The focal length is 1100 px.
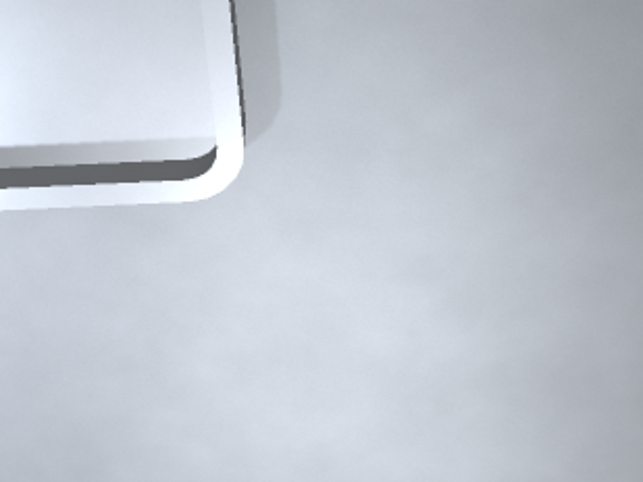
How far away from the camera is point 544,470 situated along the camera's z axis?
0.433 metres

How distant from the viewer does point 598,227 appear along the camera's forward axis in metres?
0.365

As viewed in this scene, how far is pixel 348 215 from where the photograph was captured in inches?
14.20

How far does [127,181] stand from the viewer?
1.098 feet

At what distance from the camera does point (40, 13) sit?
0.314 meters

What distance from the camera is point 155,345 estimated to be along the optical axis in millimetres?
393

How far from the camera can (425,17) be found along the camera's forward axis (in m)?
0.319

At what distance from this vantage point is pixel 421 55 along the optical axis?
327mm
